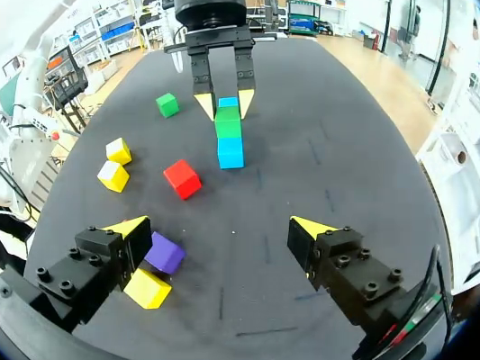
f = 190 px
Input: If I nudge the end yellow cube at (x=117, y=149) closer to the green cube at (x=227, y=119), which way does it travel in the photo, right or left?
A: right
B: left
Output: A: right
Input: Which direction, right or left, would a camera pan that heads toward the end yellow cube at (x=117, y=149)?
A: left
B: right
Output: A: left
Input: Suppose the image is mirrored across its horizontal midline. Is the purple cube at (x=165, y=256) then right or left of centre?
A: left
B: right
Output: A: left
